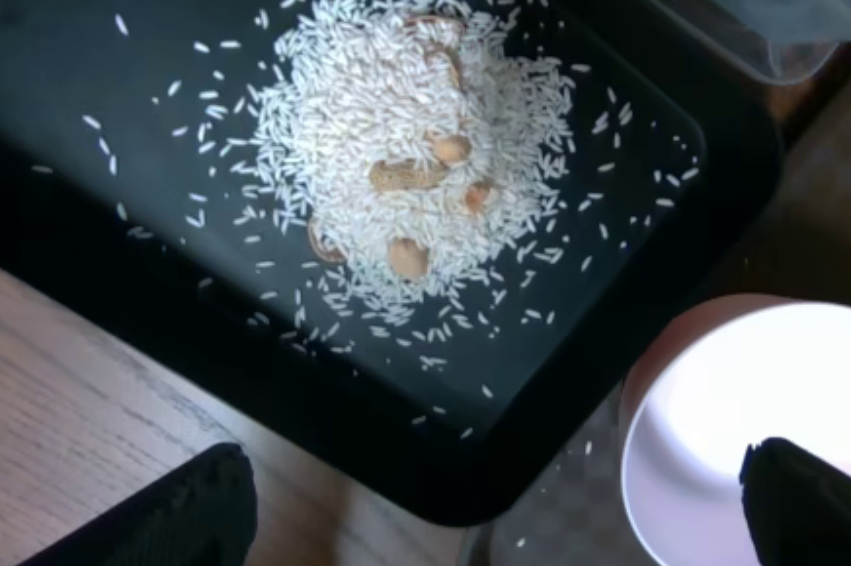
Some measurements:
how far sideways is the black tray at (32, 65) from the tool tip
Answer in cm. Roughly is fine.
16cm left
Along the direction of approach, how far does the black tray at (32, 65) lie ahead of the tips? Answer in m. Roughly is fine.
roughly 0.15m
